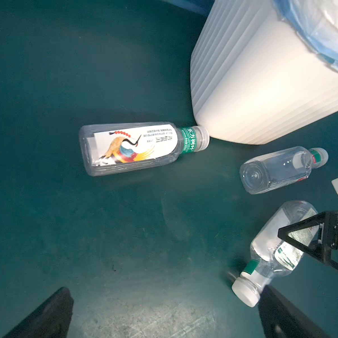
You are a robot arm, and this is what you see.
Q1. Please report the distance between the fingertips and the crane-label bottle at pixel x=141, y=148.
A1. 19.4cm.

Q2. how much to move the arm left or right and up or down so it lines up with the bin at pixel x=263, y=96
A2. Right by 13.1cm and up by 7.1cm.

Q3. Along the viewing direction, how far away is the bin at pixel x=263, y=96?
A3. 24.4cm.

